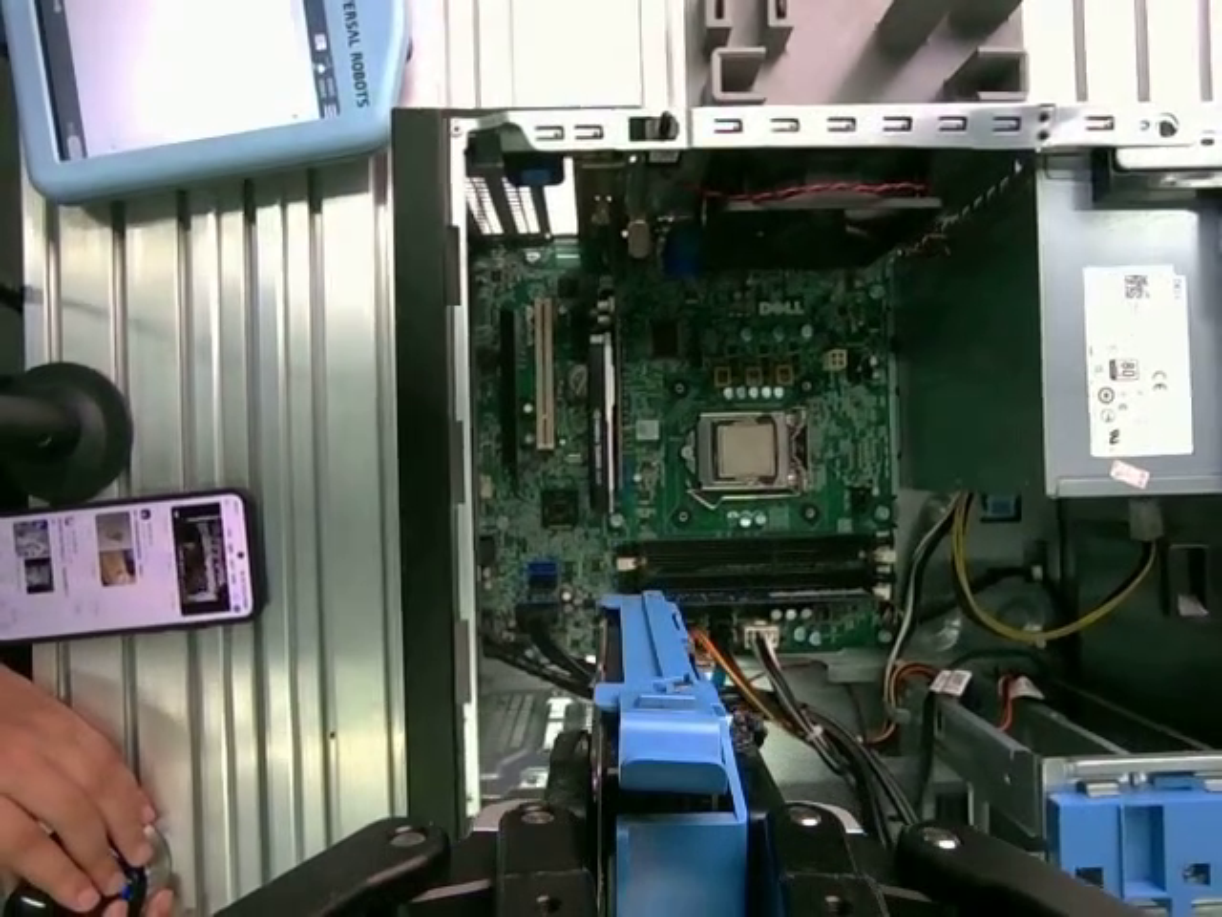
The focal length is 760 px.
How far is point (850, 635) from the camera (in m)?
0.45
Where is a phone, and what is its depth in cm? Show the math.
Position in the image: (167, 562)
Opposite edges: (122, 500), (134, 632)
Span in the image = √((134 − 122)² + (632 − 500)²) = 133 px
Actual span ≈ 7.7 cm
Distance from the camera = focal length × actual span / span in the image = 760 × 7.7 / 133 = 44.0 cm
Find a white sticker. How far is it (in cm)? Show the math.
Position in the image: (1138, 377)
Opposite edges: (1134, 266), (1142, 455)
Span in the image = √((1142 − 1134)² + (455 − 266)²) = 189 px
Actual span ≈ 7.7 cm
Distance from the camera = focal length × actual span / span in the image = 760 × 7.7 / 189 = 31.0 cm
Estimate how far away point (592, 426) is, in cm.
37.3
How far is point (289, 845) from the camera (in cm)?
45.4
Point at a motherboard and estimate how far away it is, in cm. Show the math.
Position in the image: (684, 434)
Opposite edges: (681, 280), (684, 611)
Span in the image = √((684 − 681)² + (611 − 280)²) = 331 px
Actual span ≈ 19.1 cm
Distance from the camera = focal length × actual span / span in the image = 760 × 19.1 / 331 = 43.9 cm
